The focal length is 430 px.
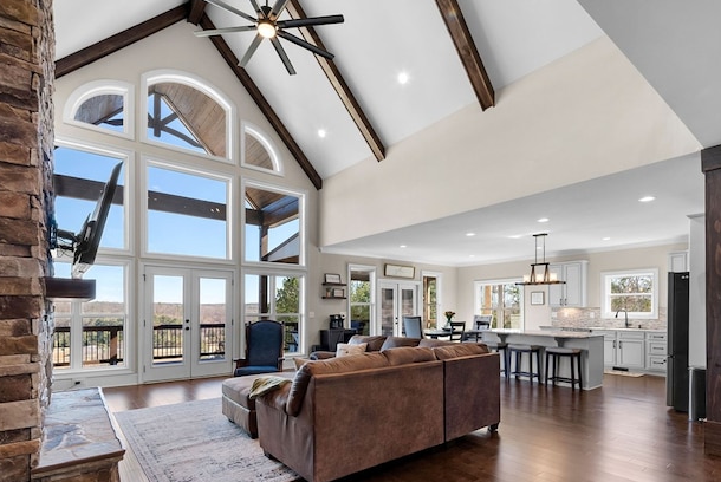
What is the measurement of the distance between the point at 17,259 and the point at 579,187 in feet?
16.8

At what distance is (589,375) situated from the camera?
6.67 m

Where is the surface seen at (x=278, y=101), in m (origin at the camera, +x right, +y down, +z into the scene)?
(-1.68, -2.87, 8.75)

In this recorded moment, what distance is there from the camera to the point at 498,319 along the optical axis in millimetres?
11698

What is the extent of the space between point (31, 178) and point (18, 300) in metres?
0.59

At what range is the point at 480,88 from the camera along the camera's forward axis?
571 centimetres

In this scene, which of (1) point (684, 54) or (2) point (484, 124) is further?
(2) point (484, 124)

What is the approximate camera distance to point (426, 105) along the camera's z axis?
263 inches

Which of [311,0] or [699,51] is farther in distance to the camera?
[311,0]

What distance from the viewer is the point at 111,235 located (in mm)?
7102

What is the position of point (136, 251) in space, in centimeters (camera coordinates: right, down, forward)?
(-378, 17, 722)

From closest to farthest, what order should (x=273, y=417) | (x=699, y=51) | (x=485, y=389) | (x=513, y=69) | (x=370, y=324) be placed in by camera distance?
1. (x=699, y=51)
2. (x=273, y=417)
3. (x=485, y=389)
4. (x=513, y=69)
5. (x=370, y=324)

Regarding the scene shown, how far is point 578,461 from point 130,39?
8.61m

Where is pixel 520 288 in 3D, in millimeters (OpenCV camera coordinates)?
(4134, 1236, 10950)

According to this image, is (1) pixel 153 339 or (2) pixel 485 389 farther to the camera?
(1) pixel 153 339

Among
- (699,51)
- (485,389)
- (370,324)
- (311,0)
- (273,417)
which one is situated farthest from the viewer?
(370,324)

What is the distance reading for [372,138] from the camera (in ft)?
25.1

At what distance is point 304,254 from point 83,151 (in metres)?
4.42

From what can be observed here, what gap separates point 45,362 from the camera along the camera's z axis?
2847mm

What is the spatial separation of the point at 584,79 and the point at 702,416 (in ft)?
13.2

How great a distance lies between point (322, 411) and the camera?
9.84 feet

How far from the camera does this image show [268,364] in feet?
20.0

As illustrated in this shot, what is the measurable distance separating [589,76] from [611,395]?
4.50 meters
